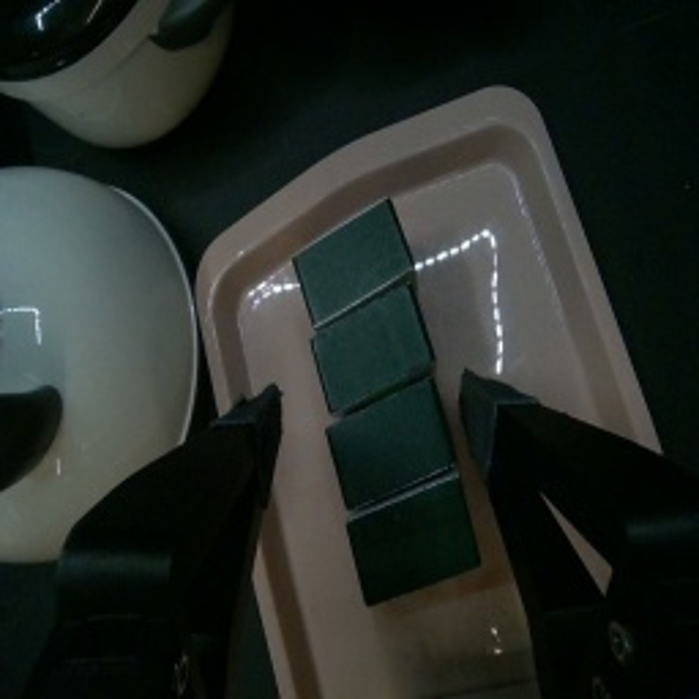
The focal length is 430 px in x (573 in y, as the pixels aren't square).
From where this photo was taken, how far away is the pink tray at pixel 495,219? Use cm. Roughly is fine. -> 16 cm
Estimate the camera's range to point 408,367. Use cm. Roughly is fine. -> 13 cm
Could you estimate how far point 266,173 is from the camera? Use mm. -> 186 mm
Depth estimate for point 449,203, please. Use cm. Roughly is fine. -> 16 cm
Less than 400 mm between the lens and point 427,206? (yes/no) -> yes
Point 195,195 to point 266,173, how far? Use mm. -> 35 mm
